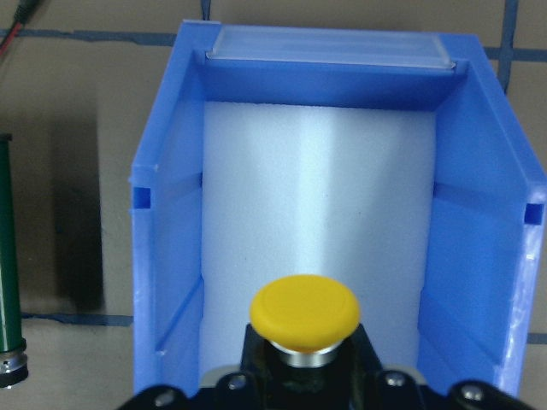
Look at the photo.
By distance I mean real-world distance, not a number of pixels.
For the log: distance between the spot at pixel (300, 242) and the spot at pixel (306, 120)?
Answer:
~9.2 centimeters
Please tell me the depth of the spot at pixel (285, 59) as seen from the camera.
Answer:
~25.1 centimeters
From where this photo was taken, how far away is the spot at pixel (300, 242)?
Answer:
~30.7 centimeters
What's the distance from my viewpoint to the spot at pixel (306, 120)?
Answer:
~29.7 centimeters
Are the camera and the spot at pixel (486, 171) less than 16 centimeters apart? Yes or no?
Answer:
no
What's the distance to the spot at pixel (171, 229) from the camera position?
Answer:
~22.4 centimeters
